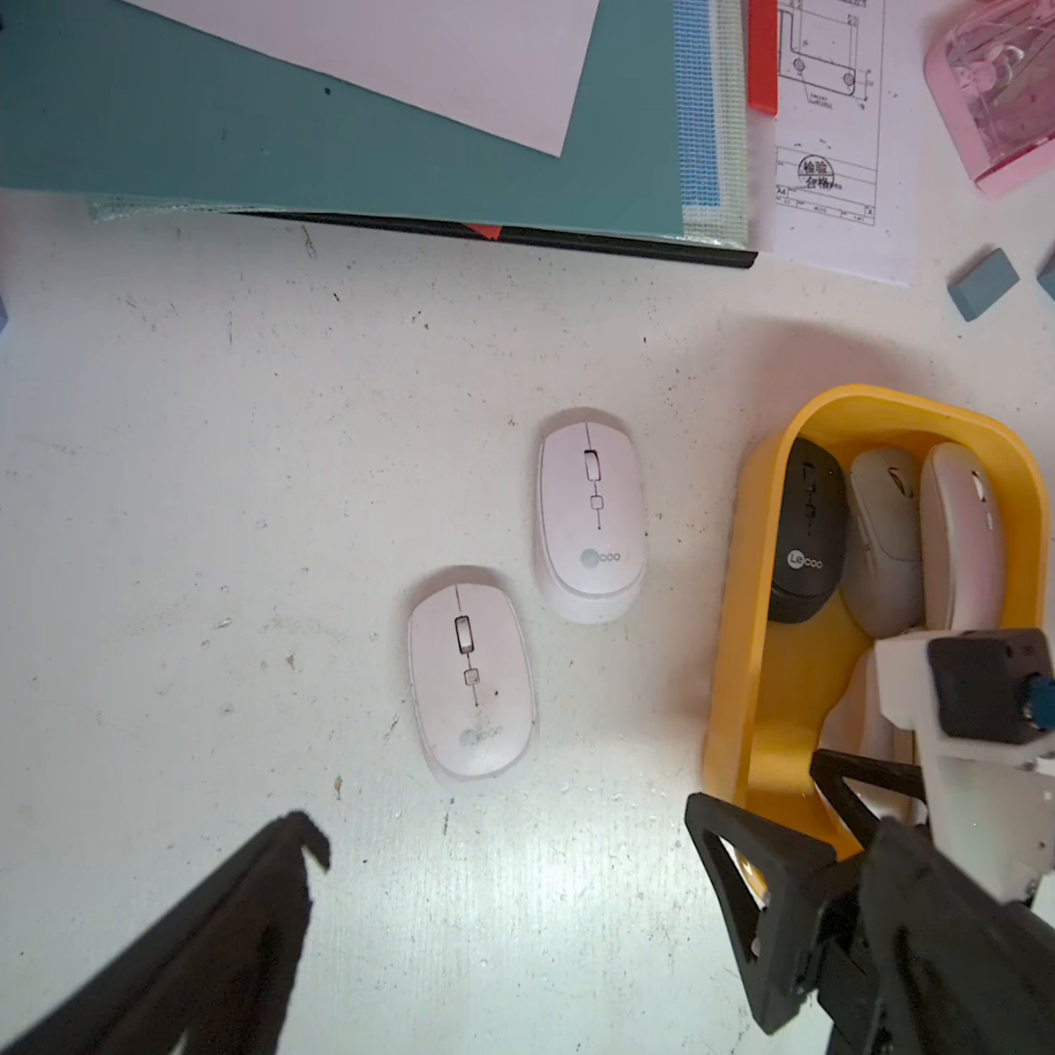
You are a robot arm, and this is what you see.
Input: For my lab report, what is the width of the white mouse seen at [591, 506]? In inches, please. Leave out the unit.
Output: 2.2
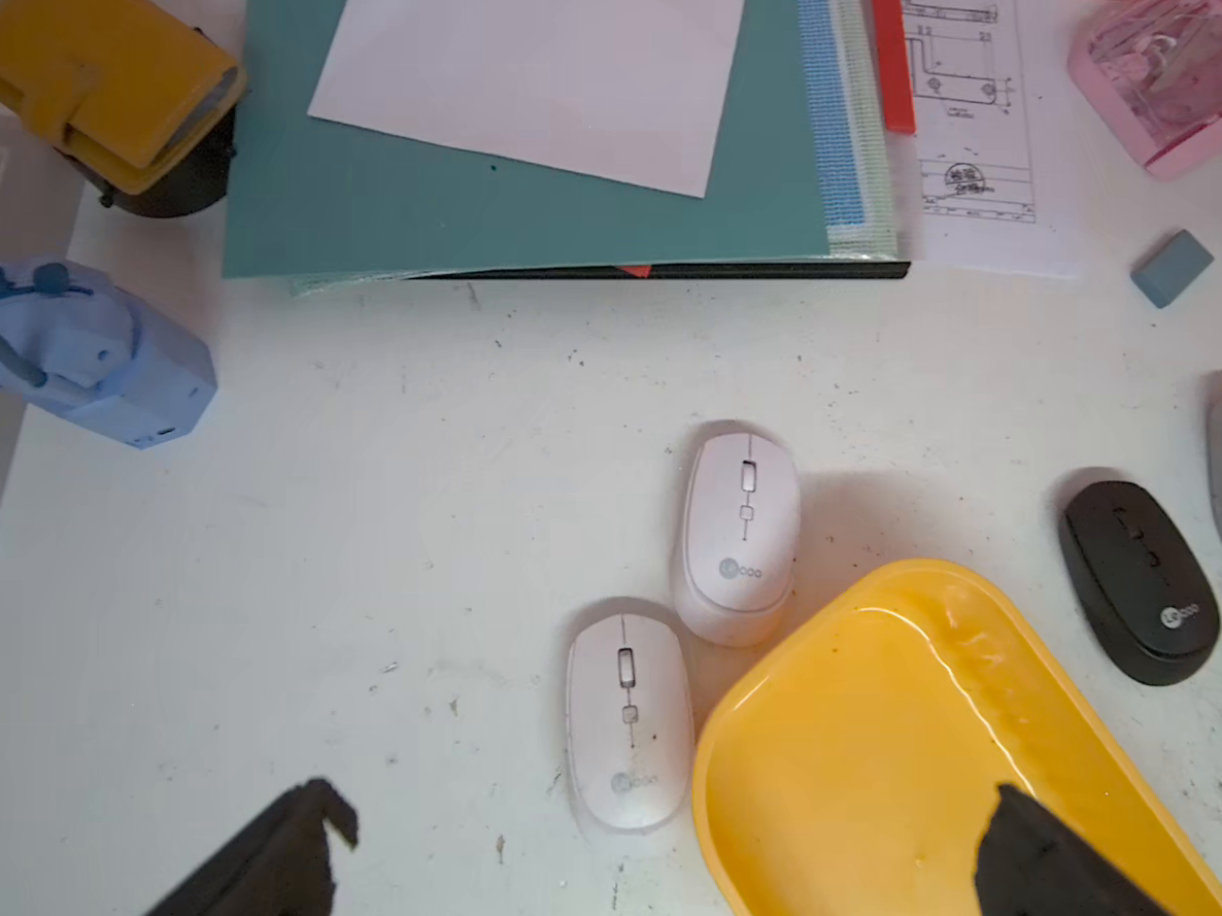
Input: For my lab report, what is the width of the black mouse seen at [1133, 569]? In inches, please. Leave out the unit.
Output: 2.4
